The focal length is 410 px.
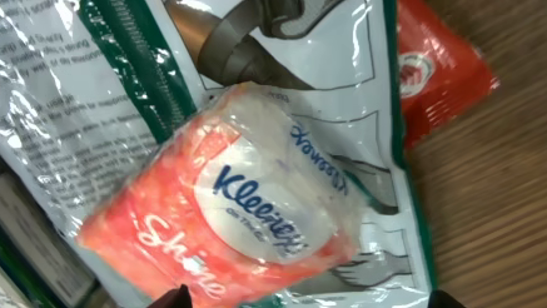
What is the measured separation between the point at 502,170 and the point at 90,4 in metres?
0.14

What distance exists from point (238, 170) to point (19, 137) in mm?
79

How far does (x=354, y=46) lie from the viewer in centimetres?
9.3

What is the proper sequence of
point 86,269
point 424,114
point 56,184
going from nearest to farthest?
point 424,114, point 56,184, point 86,269

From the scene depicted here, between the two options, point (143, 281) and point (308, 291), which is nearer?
point (143, 281)

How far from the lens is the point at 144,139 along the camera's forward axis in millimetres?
130

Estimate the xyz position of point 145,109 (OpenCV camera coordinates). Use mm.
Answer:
(-37, -13, 124)

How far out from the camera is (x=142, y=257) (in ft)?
0.39

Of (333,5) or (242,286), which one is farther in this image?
(242,286)

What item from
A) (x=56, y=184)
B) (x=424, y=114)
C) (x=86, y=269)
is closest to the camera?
(x=424, y=114)

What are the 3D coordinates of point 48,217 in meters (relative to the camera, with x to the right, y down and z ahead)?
(-0.080, 0.023, 0.152)

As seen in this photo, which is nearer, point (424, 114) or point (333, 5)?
point (333, 5)

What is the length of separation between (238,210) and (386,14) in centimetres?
5.8

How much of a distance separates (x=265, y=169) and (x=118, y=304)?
0.12m

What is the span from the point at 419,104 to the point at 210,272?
76 mm

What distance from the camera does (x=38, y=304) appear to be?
6.05 inches

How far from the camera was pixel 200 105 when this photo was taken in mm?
119

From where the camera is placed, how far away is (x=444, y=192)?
0.474 ft

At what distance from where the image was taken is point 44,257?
0.15 m

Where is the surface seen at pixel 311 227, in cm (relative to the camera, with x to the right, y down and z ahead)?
(1.0, 1.9, 10.4)

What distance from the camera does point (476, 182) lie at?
141 mm

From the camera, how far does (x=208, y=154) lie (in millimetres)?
94

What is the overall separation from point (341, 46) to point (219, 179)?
0.04 metres
